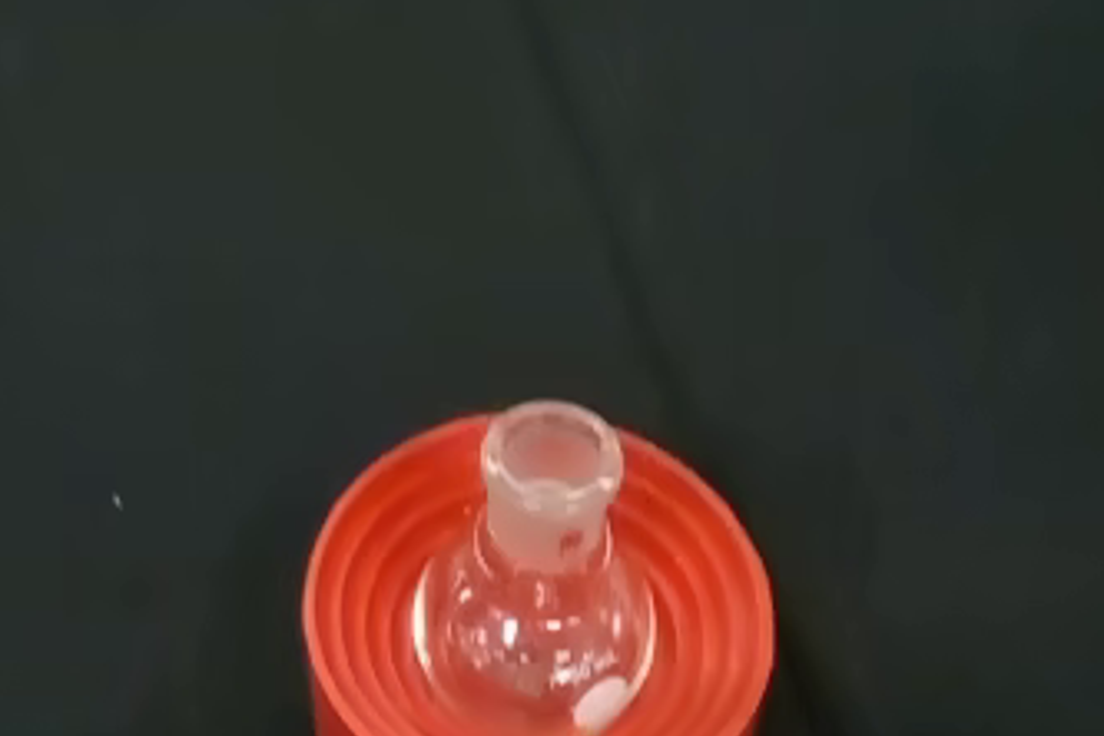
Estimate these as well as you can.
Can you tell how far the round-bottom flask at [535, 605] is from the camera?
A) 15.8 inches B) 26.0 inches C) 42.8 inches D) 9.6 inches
A) 15.8 inches
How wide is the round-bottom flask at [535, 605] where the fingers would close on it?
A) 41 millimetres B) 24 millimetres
A) 41 millimetres
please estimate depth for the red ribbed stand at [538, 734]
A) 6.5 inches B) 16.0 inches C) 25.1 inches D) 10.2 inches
B) 16.0 inches
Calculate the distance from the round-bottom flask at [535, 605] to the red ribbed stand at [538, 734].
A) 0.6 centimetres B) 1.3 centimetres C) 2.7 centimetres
C) 2.7 centimetres
